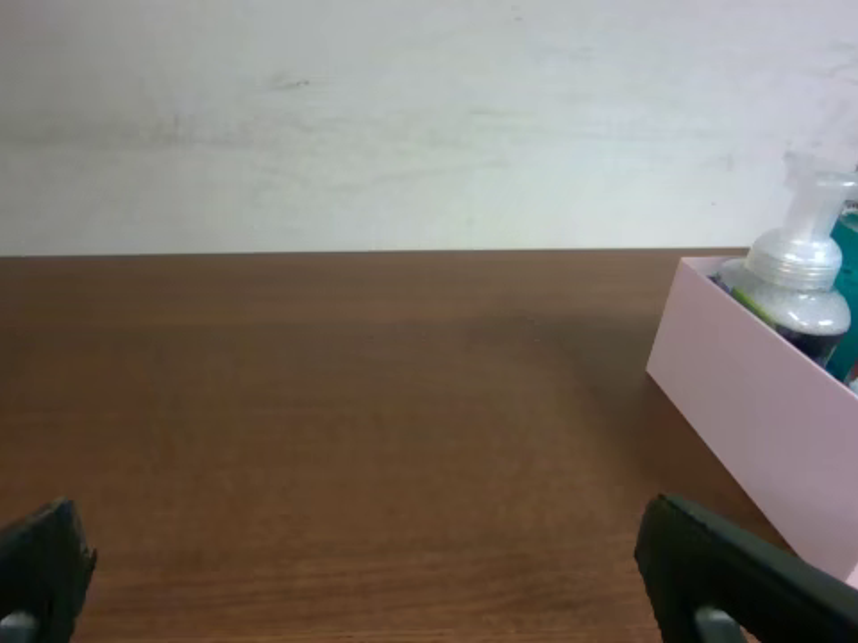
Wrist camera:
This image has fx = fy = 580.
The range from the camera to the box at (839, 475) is 0.269 m.
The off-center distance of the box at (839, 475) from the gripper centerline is 0.221 m to the right.
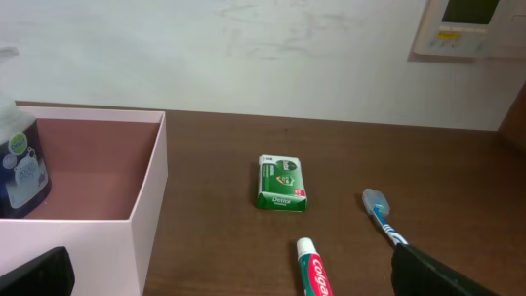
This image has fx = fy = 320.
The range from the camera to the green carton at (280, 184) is 0.380 m.
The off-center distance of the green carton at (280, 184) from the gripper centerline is 0.065 m to the right.
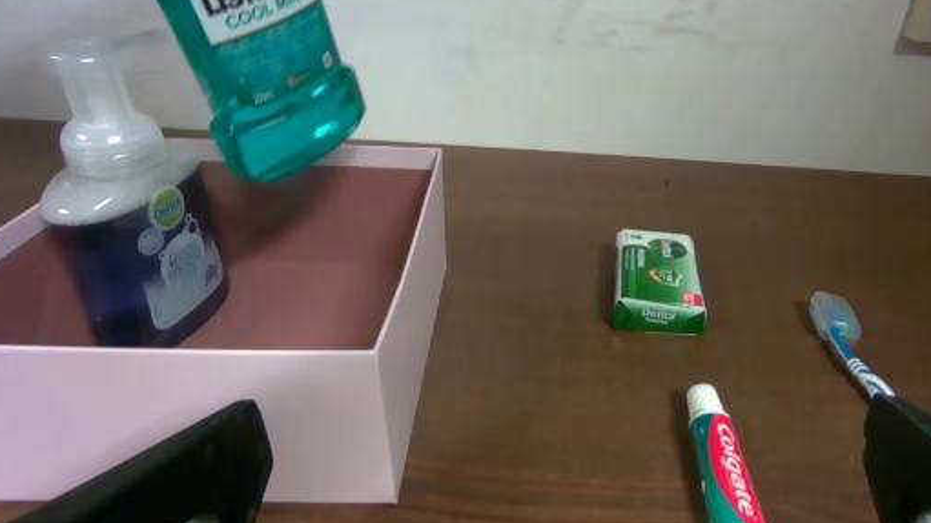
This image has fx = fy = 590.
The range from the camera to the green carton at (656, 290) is 0.373 m.
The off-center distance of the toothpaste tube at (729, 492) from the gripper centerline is 0.077 m to the right.
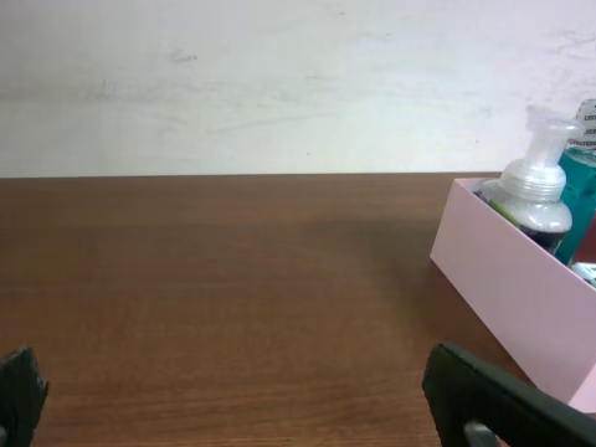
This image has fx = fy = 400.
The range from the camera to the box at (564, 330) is 0.270 m.
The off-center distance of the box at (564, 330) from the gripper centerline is 0.221 m to the right.
